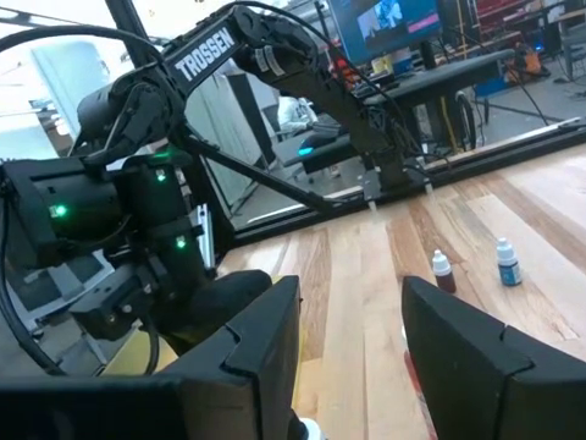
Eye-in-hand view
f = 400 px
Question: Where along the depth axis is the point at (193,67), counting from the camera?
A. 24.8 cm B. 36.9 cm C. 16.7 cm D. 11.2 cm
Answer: B.

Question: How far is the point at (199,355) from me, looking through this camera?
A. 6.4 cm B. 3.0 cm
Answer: A.

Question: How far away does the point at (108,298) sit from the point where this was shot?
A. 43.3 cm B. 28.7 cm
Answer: B.

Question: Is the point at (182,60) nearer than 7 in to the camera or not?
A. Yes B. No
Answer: B.

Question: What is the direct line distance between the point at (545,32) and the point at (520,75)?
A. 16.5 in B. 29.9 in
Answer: A.

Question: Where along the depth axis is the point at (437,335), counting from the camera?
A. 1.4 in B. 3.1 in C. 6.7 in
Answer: B.

